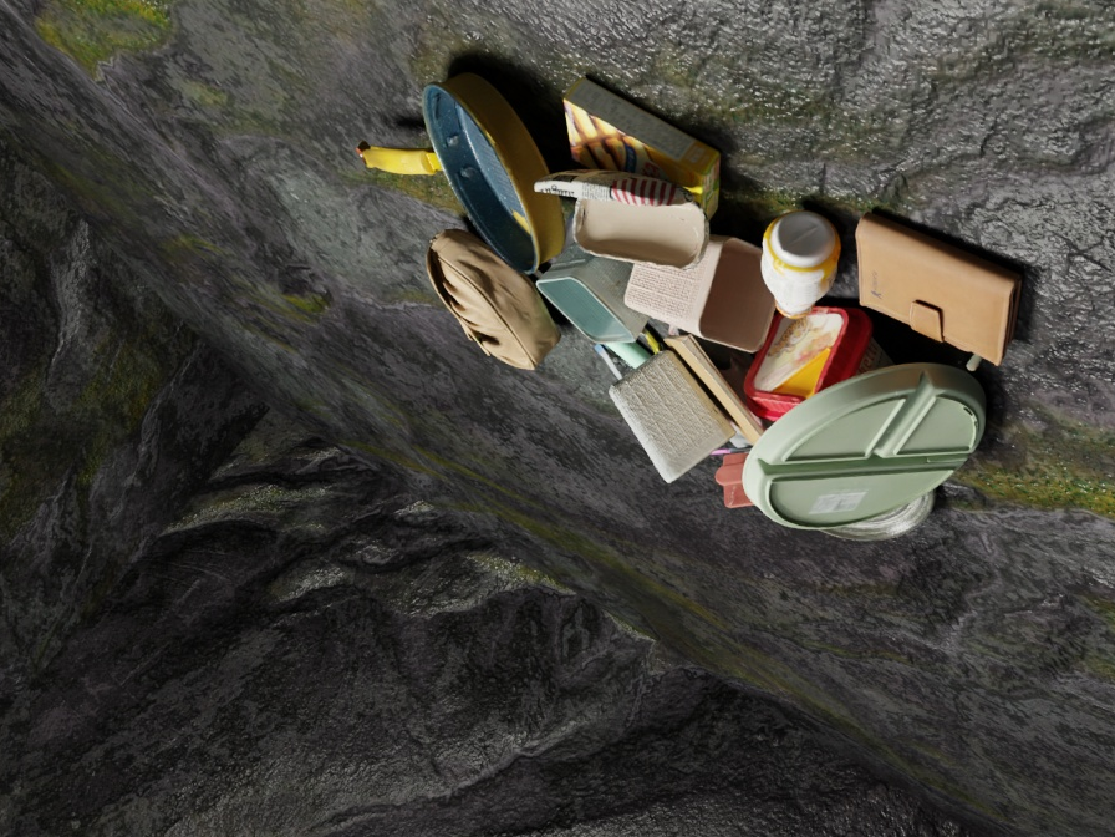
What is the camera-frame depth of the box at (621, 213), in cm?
96.7
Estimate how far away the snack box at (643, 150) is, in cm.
97.5
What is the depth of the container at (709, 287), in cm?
102.6
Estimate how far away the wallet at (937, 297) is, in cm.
89.7
